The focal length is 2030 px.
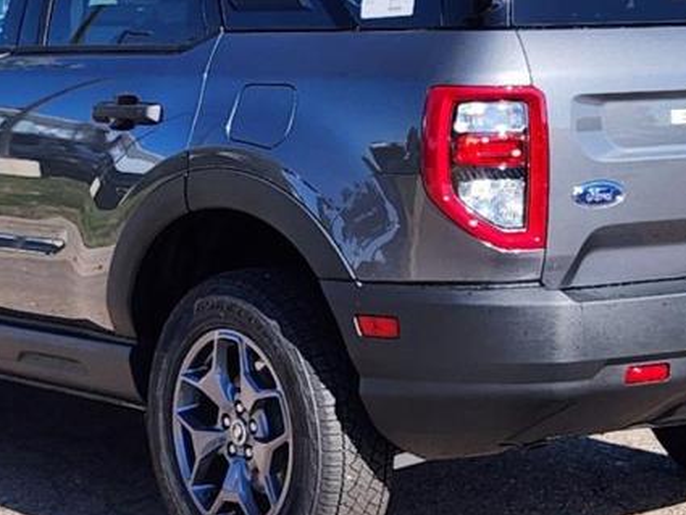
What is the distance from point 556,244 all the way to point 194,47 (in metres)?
1.28

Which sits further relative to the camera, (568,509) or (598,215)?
(568,509)

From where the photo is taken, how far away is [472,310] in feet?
15.4

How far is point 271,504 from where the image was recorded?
520 centimetres

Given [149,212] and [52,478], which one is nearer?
[149,212]

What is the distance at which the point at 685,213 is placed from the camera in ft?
15.9

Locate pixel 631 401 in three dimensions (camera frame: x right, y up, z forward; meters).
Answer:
(0.69, -0.34, 4.84)

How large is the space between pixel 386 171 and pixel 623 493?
1.90m

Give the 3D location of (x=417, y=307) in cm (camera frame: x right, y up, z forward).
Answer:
(17, -12, 474)

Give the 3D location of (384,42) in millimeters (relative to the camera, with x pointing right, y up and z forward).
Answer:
(101, 515, 4851)

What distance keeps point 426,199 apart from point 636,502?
182cm

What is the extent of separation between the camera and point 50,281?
5.87m

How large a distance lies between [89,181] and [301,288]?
80 centimetres

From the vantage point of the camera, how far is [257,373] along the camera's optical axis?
5236 millimetres

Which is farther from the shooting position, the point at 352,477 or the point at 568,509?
the point at 568,509

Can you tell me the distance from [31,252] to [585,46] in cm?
195

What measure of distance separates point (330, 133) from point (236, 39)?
56 cm

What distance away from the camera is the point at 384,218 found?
4.76m

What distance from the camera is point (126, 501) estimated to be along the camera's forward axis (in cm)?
623

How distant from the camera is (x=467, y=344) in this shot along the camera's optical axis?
4.70m

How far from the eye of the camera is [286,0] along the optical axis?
206 inches
